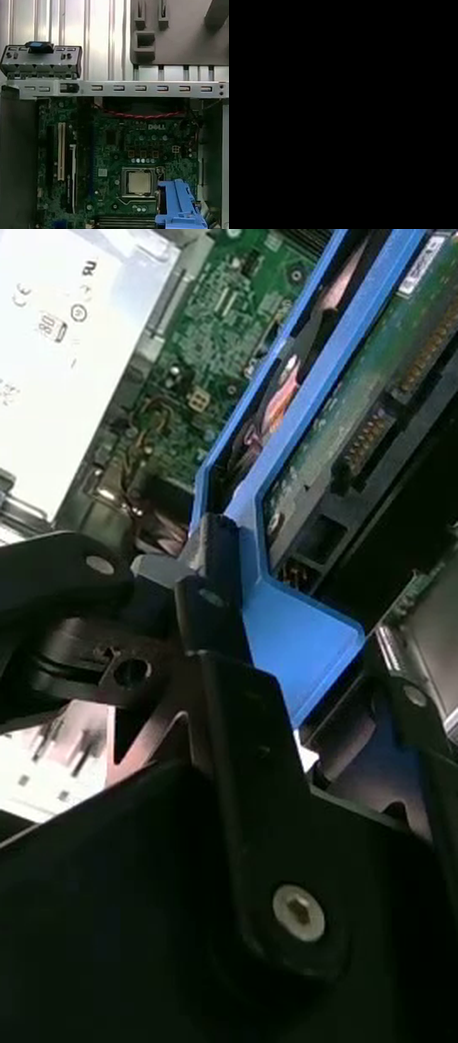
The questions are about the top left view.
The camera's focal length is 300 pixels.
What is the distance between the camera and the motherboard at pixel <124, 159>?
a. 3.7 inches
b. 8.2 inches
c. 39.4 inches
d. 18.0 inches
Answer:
d
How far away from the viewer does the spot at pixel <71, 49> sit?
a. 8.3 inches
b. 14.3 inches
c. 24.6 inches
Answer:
b
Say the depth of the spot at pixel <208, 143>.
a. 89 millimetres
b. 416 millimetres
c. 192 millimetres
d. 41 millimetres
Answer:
b
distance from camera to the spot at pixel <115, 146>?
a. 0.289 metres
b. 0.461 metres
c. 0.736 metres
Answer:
b
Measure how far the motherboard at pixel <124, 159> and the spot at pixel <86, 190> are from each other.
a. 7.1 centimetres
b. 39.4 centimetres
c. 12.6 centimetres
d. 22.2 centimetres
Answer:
a
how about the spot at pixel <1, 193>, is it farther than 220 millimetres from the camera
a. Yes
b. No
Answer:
a
